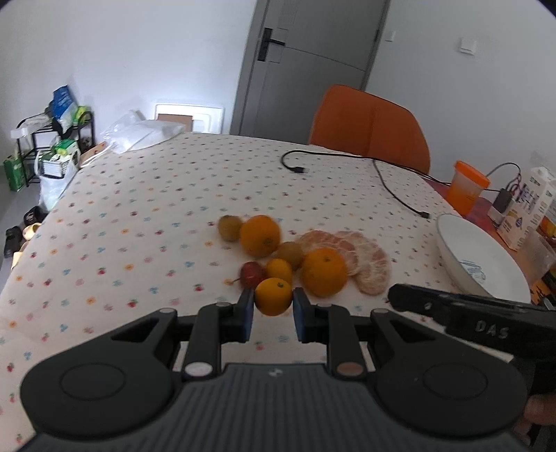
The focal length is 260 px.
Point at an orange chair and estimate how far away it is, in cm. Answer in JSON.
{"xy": [370, 125], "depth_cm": 79.3}
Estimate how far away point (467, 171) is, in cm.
45.5
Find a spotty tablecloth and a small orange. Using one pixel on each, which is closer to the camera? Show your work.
Spotty tablecloth: at (146, 216), depth ≈ 25.9 cm
Small orange: at (273, 296), depth ≈ 13.7 cm
Compare the depths: 13.7 < 25.9
Closer: small orange
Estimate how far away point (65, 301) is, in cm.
15.3
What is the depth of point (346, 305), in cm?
22.3
